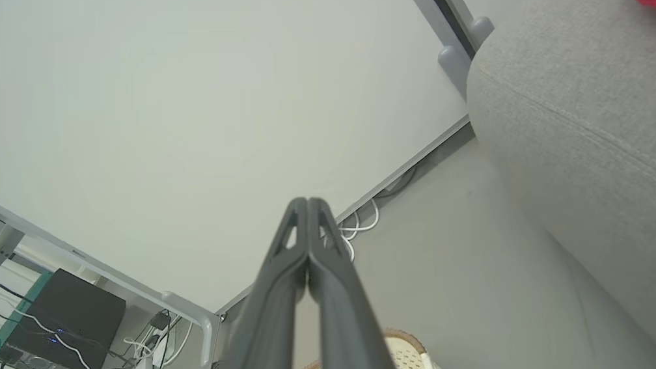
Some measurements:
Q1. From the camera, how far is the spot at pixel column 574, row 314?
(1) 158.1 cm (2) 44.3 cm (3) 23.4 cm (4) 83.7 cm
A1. 2

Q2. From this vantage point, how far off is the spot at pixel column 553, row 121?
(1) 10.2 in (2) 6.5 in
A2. 1

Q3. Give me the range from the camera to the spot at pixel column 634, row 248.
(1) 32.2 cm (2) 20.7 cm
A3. 2

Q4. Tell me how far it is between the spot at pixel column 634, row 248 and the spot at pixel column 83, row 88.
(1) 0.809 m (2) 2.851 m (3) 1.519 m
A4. 1

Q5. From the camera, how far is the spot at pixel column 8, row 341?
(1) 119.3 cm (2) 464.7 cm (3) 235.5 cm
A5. 1

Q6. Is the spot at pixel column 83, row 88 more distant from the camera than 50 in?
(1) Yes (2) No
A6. 2

